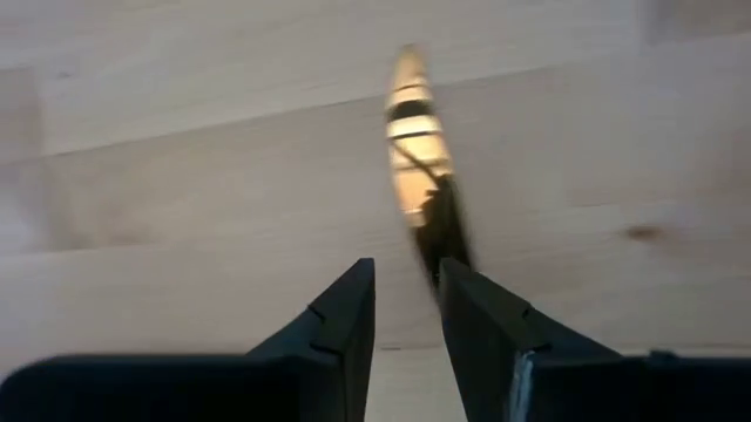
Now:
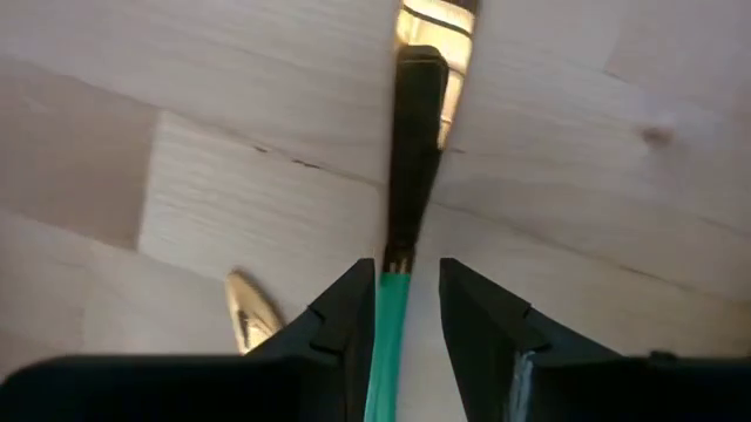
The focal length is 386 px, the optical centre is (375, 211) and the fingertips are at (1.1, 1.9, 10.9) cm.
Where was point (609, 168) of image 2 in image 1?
[618, 269]
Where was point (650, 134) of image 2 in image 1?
[635, 232]
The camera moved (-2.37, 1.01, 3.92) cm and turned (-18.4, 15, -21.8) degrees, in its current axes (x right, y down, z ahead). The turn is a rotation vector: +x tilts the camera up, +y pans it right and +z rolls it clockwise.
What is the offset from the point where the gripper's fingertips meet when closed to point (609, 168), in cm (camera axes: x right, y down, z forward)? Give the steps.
In image 1: (618, 269)
Lens distortion: small
Corrected for the turn = (618, 269) rotated by (18.4, -15, 21.8) degrees = (481, 204)
Disparity in x = 481 - 609 = -128 px
Pixels from centre = 481 - 375 = 106 px
Depth = (focal length · move right - pixels from centre · move ahead) / disparity = (386 · (-2.37) - 106 · 3.92) / (-128) = (-914.82 - 415.52) / (-128) = -1330.34 / (-128) = 10.4 cm
Right of the camera = (x - centre x) · depth / focal length = (609 - 375) · 10.4 / 386 = 6.3 cm
Down from the camera = (y - centre y) · depth / focal length = (168 - 211) · 10.4 / 386 = -1.2 cm
Offset = (right, down, depth) - fingertips = (6.3, -1.2, 10.4) - (1.1, 1.9, 10.9) = (5.2, -3.1, -0.5) cm
Between the fingers? no
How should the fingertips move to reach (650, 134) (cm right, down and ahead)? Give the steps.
In image 1: (635, 232)
Lens distortion: small
Corrected for the turn = (635, 232) rotated by (18.4, -15, 21.8) degrees = (508, 181)
Disparity in x = 508 - 650 = -142 px
Pixels from centre = 508 - 375 = 133 px
Depth = (focal length · move right - pixels from centre · move ahead) / disparity = (386 · (-2.37) - 133 · 3.92) / (-142) = (-914.82 - 521.36) / (-142) = -1436.18 / (-142) = 10.1 cm
Right of the camera = (x - centre x) · depth / focal length = (650 - 375) · 10.1 / 386 = 7.2 cm
Down from the camera = (y - centre y) · depth / focal length = (134 - 211) · 10.1 / 386 = -2.0 cm
Offset = (right, down, depth) - fingertips = (7.2, -2.0, 10.1) - (1.1, 1.9, 10.9) = (6.1, -3.9, -0.8) cm
Between the fingers? no
